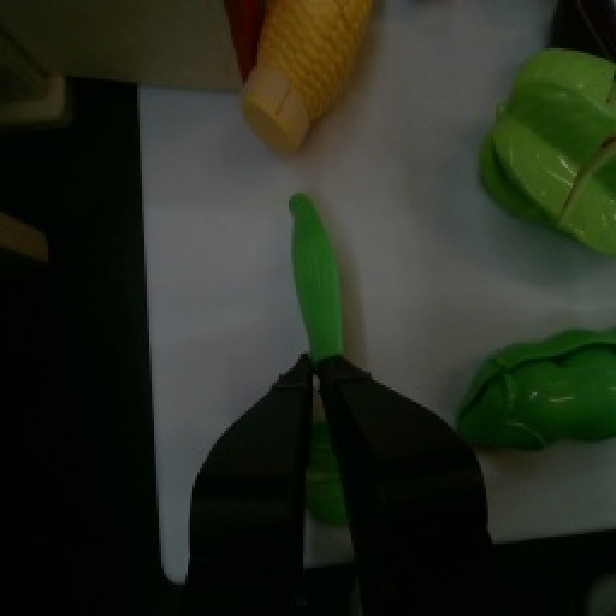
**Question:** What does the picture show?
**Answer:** A black gripper reaches over a pale mat to the end of a slim green toy-like object, with a toy corn cob and other green toy vegetables around it.

**Question:** I need the actual distance from the white mat seen at (212,338) to the yellow corn cob seen at (316,63), not the on-screen one. (Unit: mm) Reply in plain English.
**Answer:** That's roughly 96 mm.

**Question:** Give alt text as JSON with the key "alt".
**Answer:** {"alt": "Dim view from above of a black gripper among toy vegetables on a pale surface"}

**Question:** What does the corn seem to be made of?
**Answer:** It seems to be made of plastic.

